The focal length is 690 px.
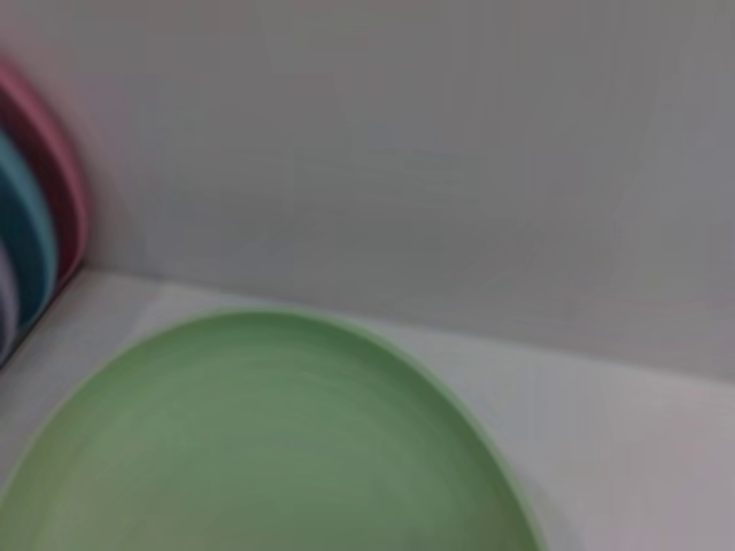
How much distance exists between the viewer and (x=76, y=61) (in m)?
0.363

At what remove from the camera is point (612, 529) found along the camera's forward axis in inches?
12.85

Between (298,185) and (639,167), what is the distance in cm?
17.2

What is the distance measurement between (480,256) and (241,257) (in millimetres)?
152

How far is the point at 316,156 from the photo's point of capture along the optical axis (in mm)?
359

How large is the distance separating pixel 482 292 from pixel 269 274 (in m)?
0.136

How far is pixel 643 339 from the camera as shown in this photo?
1.245ft

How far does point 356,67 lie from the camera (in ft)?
1.041

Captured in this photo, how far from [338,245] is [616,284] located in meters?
0.153

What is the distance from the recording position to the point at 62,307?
1.527 ft

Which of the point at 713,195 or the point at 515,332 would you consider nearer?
the point at 713,195

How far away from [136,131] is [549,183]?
8.79 inches

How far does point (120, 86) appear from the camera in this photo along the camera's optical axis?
1.201 ft

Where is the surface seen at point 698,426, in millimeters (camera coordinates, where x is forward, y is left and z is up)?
(363, -167, -77)

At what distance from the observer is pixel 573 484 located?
13.56 inches

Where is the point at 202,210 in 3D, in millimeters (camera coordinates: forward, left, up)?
(414, 103, 40)

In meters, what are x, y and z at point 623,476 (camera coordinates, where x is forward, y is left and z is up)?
(0.346, -0.122, -0.099)

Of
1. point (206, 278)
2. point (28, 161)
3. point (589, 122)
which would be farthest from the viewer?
point (206, 278)

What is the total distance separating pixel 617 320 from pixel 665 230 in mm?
66

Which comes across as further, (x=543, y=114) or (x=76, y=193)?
(x=76, y=193)

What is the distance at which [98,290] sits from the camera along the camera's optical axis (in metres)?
0.473

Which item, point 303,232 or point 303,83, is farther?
point 303,232

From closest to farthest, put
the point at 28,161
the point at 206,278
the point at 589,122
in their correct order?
the point at 589,122, the point at 28,161, the point at 206,278
